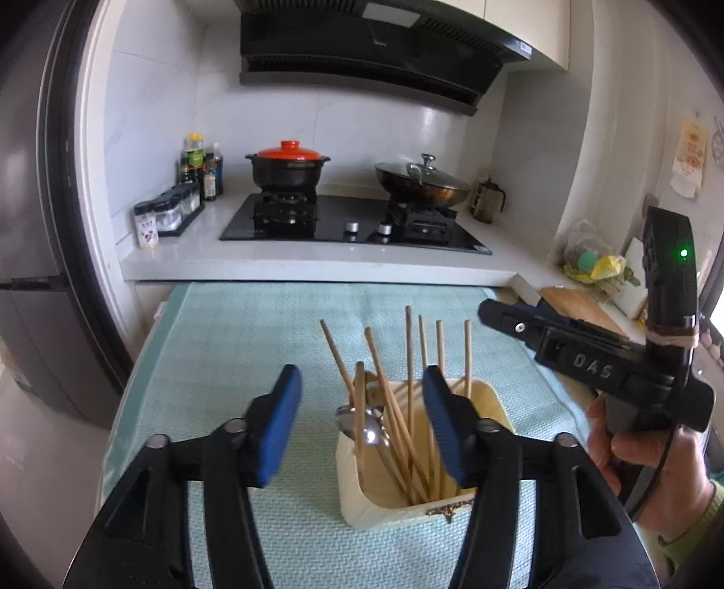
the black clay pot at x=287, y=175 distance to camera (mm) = 690
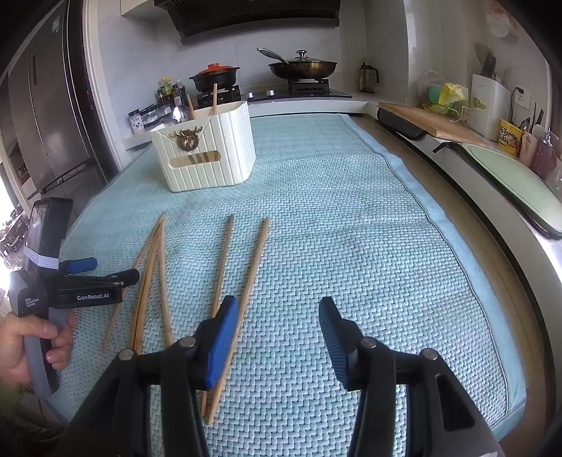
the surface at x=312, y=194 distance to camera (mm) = 307
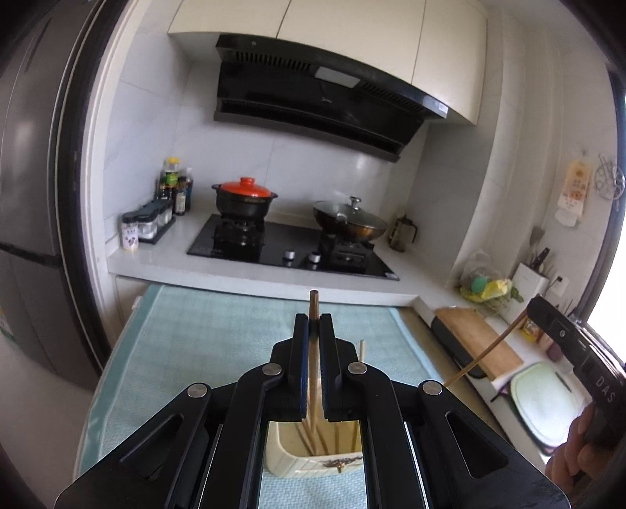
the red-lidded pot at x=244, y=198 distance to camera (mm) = 781
